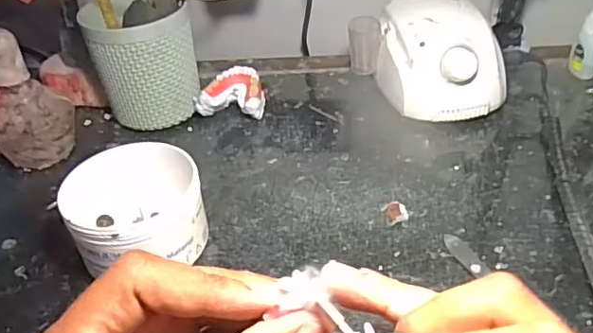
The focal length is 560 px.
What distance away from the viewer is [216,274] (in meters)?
0.193

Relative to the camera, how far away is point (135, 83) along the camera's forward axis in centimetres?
50.5

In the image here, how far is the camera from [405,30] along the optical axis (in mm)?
515

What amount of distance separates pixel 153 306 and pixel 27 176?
1.230 ft

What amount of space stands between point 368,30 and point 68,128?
0.293 meters

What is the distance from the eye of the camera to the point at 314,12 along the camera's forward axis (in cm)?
63.0

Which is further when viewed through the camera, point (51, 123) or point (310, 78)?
point (310, 78)

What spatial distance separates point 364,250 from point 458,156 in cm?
13.7

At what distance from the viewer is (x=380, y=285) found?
0.202 m

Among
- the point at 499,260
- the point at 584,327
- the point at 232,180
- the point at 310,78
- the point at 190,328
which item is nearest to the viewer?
the point at 190,328

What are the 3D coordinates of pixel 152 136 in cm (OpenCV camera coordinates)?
(-13.5, -2.8, 53.5)

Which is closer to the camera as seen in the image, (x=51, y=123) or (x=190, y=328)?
(x=190, y=328)

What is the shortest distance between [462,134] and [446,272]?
0.166m

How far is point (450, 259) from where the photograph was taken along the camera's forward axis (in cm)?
38.9

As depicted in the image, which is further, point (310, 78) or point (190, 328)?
point (310, 78)

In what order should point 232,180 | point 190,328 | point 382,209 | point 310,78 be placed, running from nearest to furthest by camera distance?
point 190,328
point 382,209
point 232,180
point 310,78

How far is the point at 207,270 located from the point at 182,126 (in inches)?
14.49

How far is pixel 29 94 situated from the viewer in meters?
0.484

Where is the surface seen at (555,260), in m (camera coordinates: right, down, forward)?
(0.178, 0.065, 0.381)

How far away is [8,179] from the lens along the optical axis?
503 mm

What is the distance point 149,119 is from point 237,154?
0.095 meters

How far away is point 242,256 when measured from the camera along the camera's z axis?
408 mm

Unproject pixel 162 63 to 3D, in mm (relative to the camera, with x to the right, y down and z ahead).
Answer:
(-118, -91, 501)
